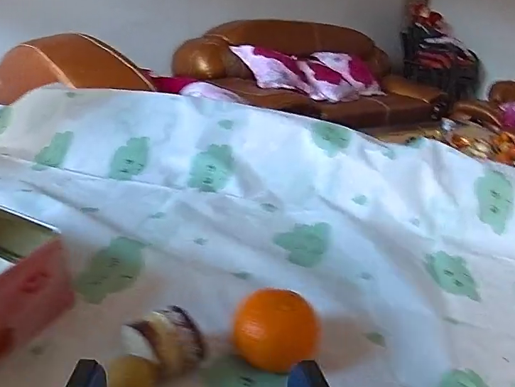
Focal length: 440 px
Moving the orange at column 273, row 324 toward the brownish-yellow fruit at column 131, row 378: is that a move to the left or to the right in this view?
Left

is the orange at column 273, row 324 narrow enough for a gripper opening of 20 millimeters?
Nope

